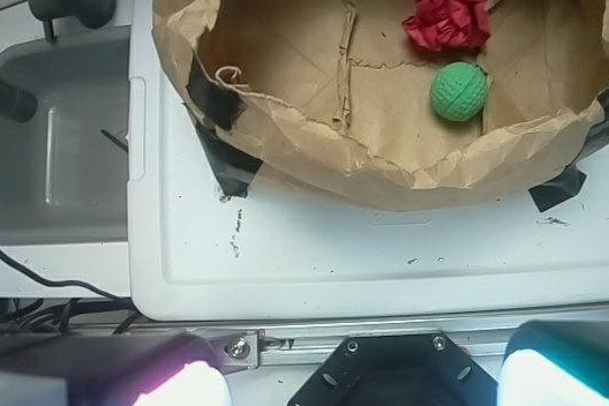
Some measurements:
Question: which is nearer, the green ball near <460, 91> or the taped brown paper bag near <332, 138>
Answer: the taped brown paper bag

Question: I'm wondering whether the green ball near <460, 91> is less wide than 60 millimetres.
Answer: yes

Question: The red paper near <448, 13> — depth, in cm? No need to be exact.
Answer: 25 centimetres

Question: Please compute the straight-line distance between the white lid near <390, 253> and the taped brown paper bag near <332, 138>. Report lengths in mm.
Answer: 141 millimetres

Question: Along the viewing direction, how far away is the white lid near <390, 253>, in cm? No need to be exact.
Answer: 28 centimetres

